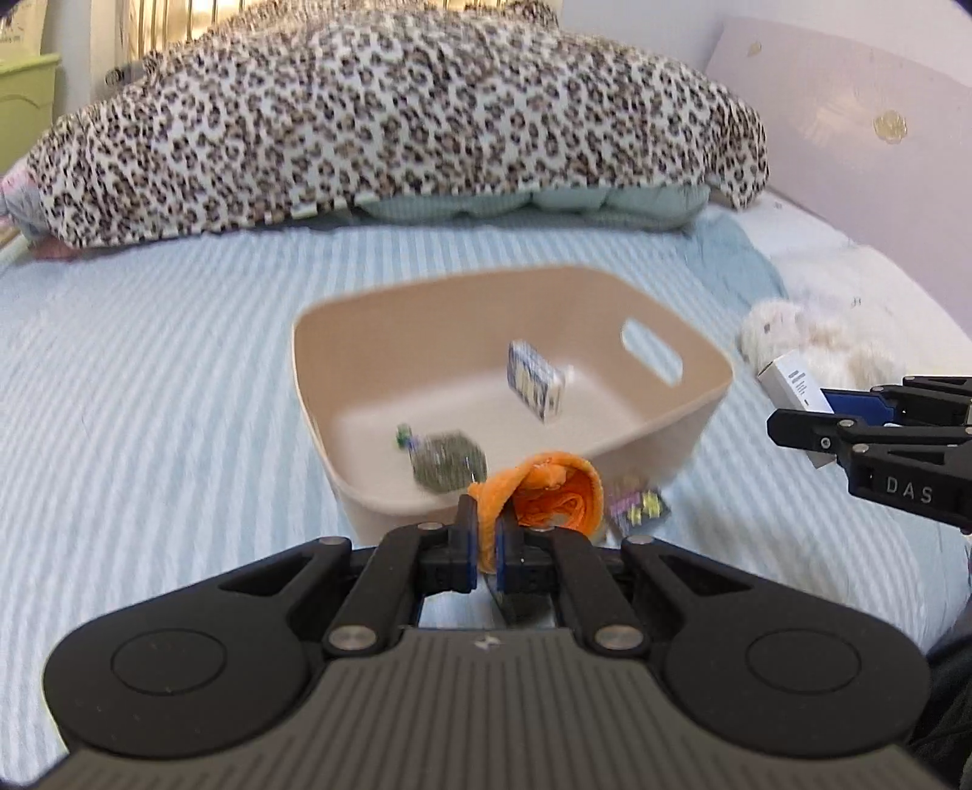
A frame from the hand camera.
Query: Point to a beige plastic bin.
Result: x=686, y=437
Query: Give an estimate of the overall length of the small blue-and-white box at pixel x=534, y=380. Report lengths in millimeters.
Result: 69 millimetres
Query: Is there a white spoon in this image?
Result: no
